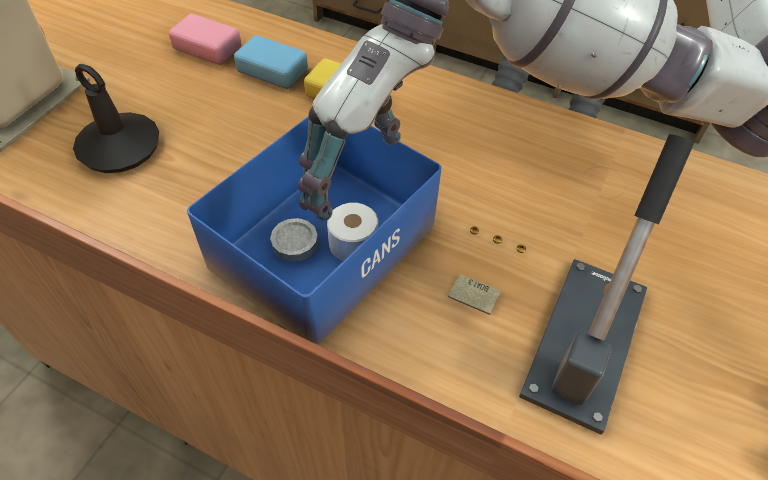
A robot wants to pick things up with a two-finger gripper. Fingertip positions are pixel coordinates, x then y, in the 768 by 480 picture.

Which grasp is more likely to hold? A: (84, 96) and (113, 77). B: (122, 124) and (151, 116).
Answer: A

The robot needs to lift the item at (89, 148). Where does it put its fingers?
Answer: [[79, 90], [112, 80]]

